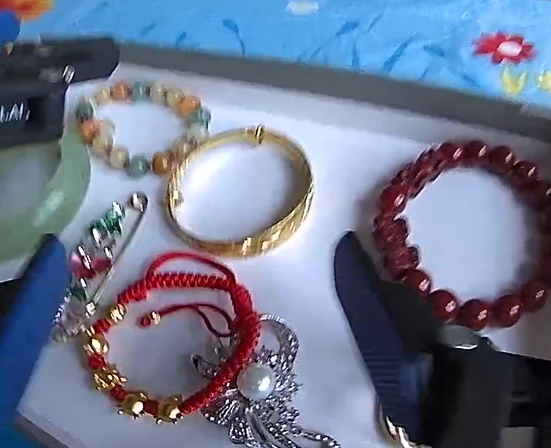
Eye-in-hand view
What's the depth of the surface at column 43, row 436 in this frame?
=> That's 0.119 meters.
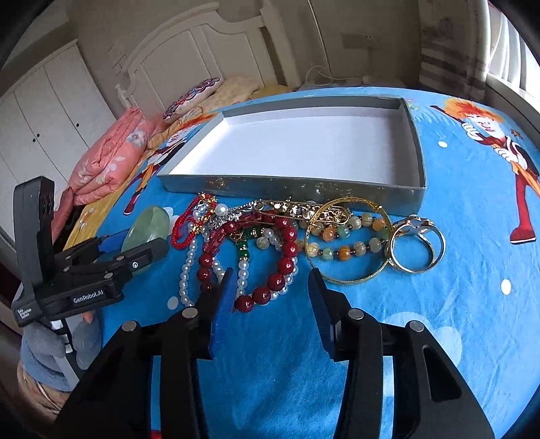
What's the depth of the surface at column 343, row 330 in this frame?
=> That's 0.069 meters.
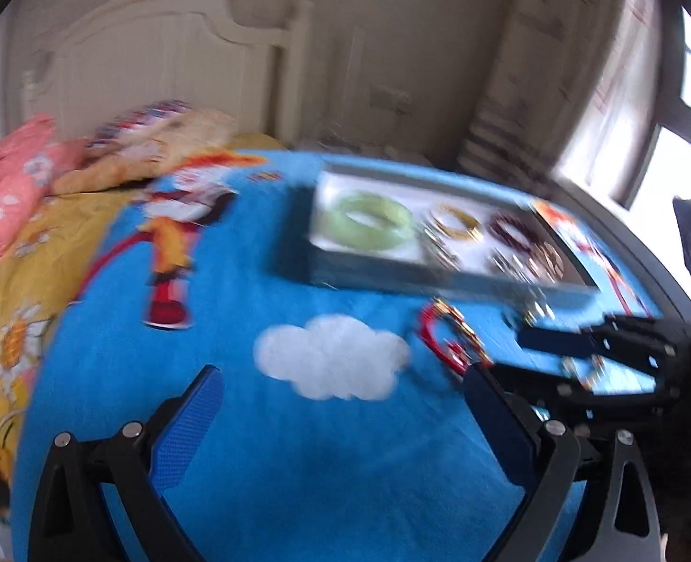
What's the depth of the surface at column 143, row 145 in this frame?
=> That's 0.605 meters.
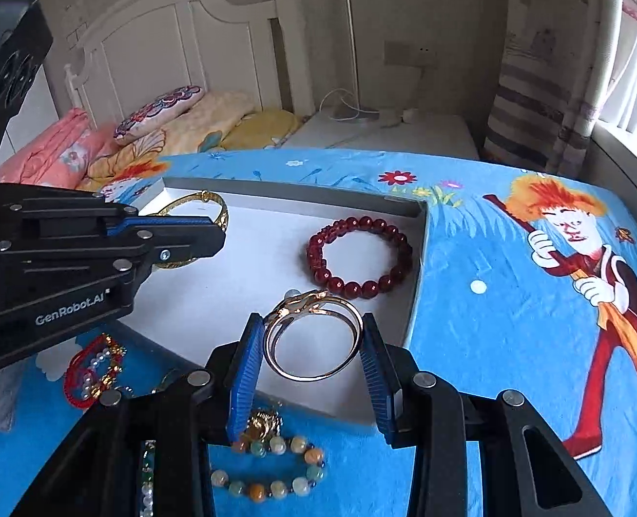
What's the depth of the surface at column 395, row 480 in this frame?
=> That's 0.118 meters.
